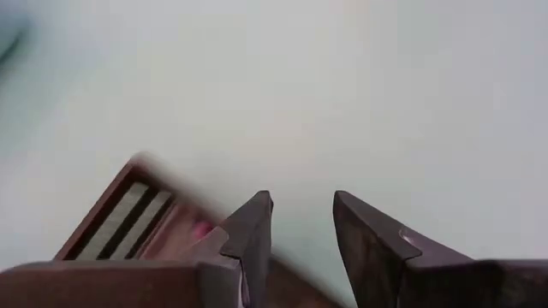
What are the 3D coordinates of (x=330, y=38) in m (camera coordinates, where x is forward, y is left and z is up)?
(0.229, -0.045, 0.098)

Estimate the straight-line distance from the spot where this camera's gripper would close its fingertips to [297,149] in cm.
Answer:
10.6

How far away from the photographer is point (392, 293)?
63 millimetres

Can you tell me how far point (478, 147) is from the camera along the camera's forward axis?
0.214m

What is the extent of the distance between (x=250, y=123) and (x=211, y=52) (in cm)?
6.8

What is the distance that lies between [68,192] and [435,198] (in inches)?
10.68

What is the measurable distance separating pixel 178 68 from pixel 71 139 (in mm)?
98

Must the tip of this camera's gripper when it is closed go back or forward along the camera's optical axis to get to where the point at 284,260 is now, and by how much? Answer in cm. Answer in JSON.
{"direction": "forward", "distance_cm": 8.6}

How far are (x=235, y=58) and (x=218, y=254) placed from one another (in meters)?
0.193

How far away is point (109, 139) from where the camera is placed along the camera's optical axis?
20.9cm

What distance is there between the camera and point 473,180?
0.687 ft

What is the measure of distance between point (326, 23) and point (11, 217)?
28.1 centimetres

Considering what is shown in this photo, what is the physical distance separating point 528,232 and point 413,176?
0.092m

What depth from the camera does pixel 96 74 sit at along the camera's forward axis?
0.717ft

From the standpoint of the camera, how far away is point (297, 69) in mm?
223

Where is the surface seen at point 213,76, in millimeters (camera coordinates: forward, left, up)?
(221, 50, 64)

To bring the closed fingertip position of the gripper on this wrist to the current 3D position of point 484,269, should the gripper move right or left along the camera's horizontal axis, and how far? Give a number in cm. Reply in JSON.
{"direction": "right", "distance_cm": 1.8}

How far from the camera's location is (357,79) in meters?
0.223

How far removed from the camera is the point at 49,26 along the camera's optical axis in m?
0.224

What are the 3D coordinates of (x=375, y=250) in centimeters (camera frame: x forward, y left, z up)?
(7.0, -2.5, -2.4)

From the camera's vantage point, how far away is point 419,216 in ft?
0.669

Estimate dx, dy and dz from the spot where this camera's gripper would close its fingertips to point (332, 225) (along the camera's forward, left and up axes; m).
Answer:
(0.092, -0.031, -0.031)
